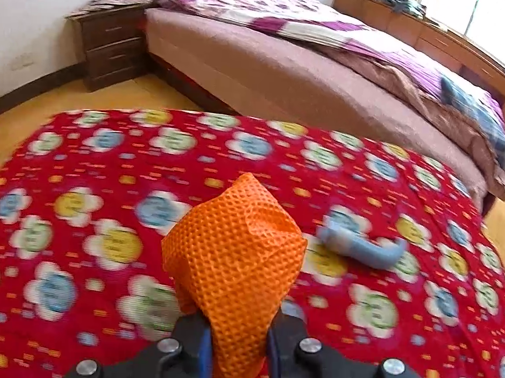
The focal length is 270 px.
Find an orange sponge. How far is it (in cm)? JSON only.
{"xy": [232, 258], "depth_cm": 9.8}
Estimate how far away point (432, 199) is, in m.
0.255
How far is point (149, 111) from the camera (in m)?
0.274
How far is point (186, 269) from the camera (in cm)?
10.1
